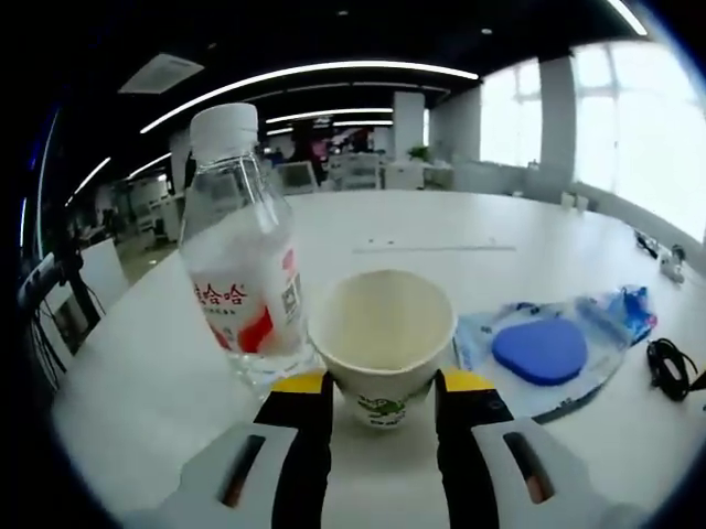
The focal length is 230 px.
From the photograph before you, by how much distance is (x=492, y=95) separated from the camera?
9.215 ft

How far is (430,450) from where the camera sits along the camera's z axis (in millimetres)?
109

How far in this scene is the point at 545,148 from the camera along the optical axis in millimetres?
2073

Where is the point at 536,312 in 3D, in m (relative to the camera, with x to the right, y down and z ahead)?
(0.172, 0.043, 0.206)

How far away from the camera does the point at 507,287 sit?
267 mm

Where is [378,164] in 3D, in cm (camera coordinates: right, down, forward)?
(3.5, -134.7, 273.5)

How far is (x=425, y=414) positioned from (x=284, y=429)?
10.4cm

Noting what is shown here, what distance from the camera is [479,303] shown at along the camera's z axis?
241 mm

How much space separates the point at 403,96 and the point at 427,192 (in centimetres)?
508.0

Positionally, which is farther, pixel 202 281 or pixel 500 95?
pixel 500 95

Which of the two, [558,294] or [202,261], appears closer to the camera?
[202,261]

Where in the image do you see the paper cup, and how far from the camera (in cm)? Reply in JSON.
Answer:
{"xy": [384, 339], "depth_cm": 12.5}

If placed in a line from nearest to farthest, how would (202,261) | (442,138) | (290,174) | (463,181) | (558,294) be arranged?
(202,261)
(558,294)
(463,181)
(290,174)
(442,138)

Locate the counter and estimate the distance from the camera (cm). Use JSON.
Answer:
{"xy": [463, 226], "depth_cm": 48.6}

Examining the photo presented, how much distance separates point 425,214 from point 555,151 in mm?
2770

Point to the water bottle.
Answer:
[246, 263]

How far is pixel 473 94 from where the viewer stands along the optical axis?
330.6 cm

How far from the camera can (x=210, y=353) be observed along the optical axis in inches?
6.74

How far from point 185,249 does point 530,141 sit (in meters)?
3.615

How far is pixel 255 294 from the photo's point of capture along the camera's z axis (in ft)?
0.289
